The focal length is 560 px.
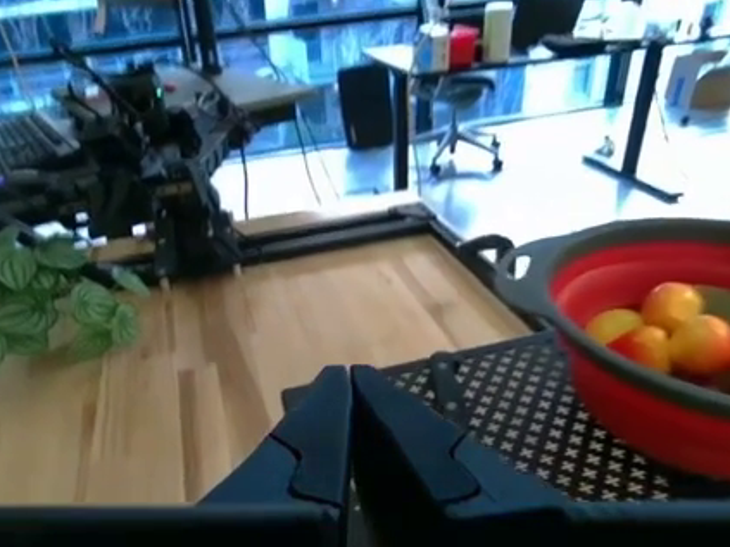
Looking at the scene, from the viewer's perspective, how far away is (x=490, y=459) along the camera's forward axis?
0.070m

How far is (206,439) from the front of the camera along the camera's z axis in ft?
1.733

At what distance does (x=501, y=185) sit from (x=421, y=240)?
2.708 m

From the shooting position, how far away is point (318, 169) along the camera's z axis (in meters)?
3.718

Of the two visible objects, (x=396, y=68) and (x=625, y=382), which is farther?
(x=396, y=68)

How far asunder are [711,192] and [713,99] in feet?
5.247

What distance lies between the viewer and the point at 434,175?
3669 millimetres

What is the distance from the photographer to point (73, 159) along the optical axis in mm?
1077

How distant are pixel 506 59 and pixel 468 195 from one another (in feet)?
3.118

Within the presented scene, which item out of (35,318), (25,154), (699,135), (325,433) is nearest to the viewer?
(325,433)

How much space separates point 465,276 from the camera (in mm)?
791

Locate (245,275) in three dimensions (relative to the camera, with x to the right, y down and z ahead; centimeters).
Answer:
(-17.8, 0.3, 81.6)

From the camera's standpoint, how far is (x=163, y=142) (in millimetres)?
680

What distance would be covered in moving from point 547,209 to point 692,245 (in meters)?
2.843

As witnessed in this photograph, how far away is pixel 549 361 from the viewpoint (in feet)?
1.333

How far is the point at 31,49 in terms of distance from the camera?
336.1cm

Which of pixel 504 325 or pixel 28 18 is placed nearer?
pixel 504 325

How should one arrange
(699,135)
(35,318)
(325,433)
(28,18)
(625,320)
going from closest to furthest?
1. (325,433)
2. (625,320)
3. (35,318)
4. (28,18)
5. (699,135)

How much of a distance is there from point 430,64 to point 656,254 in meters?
2.231

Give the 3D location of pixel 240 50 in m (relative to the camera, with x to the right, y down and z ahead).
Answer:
(-0.846, -1.503, 3.741)

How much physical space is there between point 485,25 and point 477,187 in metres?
1.130

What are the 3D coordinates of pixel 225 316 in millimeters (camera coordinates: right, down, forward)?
(-184, 57, 719)

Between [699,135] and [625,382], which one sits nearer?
[625,382]
